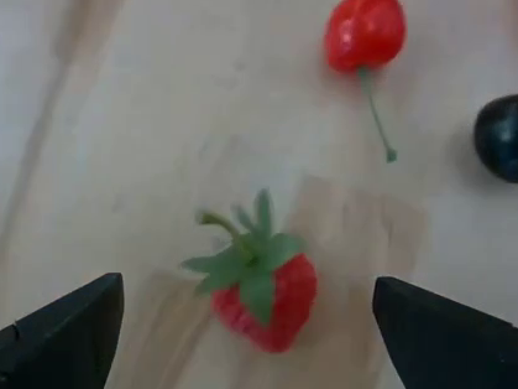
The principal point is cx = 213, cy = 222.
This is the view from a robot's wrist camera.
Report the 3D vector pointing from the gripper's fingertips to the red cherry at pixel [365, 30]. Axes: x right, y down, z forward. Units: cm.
(3.7, -7.8, 1.3)

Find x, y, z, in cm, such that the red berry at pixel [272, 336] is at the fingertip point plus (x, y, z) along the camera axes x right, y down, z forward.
(0.7, 1.4, 0.5)

